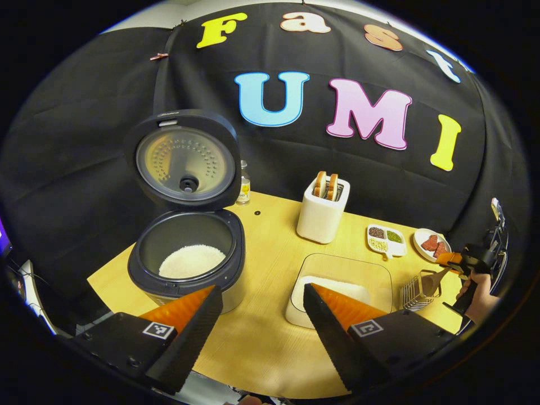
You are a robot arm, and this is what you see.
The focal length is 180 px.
Operator: Quick sanity check: the surface at (222, 90) more than 1000 millimeters out from the camera?
Robot: no
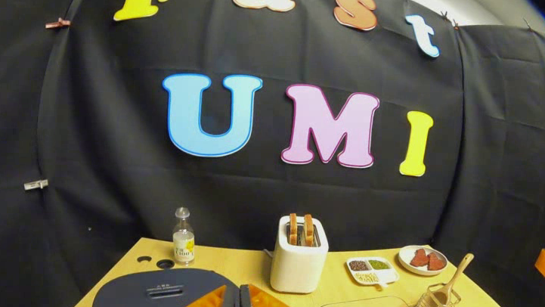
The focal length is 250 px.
Operator: Quick sanity check: the surface at (310, 262) more than 200 millimeters out from the camera?
Robot: yes
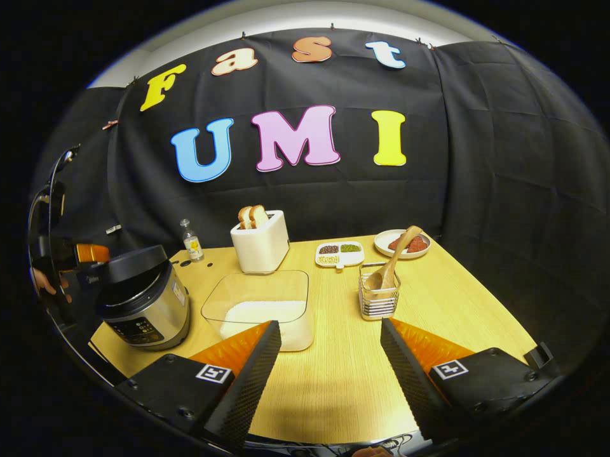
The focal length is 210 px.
Operator: Quick sanity check: the surface at (297, 372) more than 500 millimeters out from the camera?
Robot: no
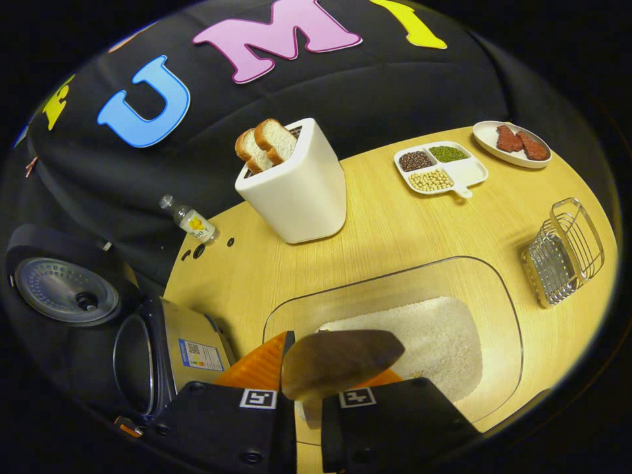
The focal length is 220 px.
Operator: Quick sanity check: the surface at (173, 105) more than 200 millimeters out from the camera?
Robot: yes
